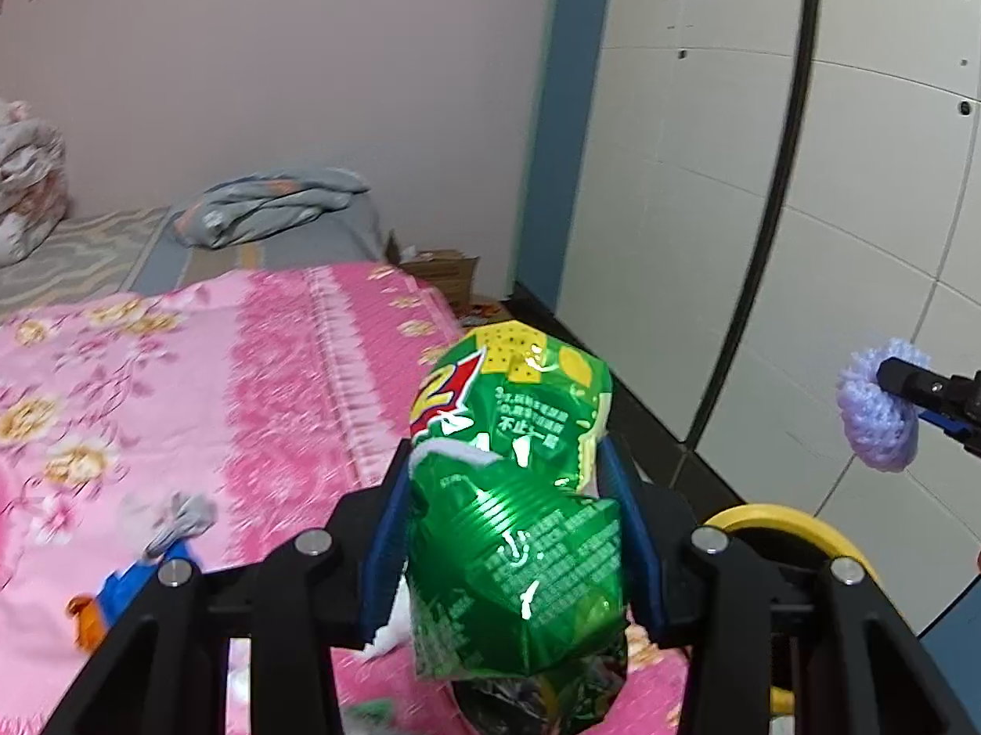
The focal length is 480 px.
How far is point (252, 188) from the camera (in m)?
1.104
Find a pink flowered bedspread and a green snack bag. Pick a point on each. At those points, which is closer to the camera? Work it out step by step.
Pink flowered bedspread: pixel (263, 393), depth ≈ 50.3 cm
Green snack bag: pixel (515, 393), depth ≈ 11.4 cm
Compare the depths: 11.4 < 50.3
Answer: green snack bag
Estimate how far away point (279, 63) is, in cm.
131.4
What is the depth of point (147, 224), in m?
1.166
